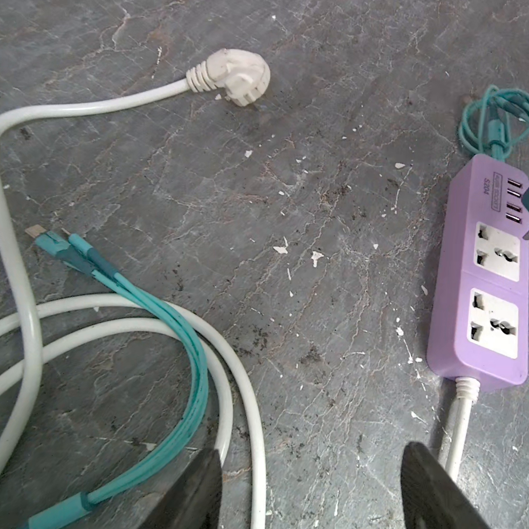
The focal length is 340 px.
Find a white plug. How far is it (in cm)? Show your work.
Location: (233, 70)
Endpoints: (199, 64), (267, 86)
Size in pixels = √((267 - 199)² + (86 - 64)²) = 71 px
True size ≈ 4.8 cm
Depth = focal length · true size / size in pixels = 340 · 4.8 / 71 = 23.0 cm
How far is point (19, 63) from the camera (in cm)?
24.0
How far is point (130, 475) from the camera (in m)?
0.159
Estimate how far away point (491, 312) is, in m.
0.214
